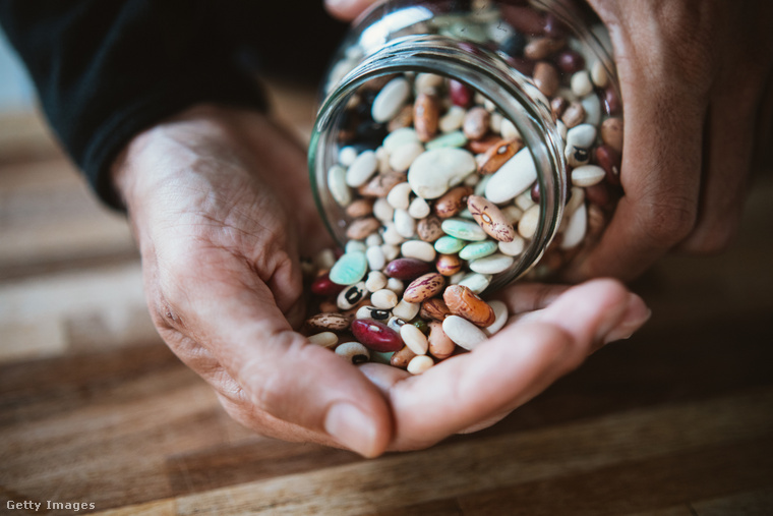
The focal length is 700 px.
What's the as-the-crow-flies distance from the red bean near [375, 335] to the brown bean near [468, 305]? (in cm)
2.9 cm

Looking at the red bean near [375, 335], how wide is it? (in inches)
0.3 in

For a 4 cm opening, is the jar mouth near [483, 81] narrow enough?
No

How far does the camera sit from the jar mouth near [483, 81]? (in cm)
19.9 cm

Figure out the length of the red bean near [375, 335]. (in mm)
16 mm

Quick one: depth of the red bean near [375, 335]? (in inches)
8.2 in

